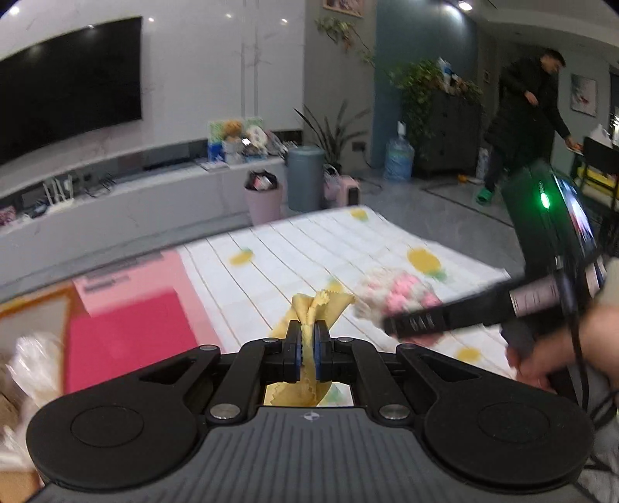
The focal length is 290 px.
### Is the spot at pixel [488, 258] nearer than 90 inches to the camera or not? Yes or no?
Yes

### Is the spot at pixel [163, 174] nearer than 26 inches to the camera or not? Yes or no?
No

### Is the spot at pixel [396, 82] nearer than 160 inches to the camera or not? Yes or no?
Yes

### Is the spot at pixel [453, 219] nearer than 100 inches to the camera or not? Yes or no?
Yes

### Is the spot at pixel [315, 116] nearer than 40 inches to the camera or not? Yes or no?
No

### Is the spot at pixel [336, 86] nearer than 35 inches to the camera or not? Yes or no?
No

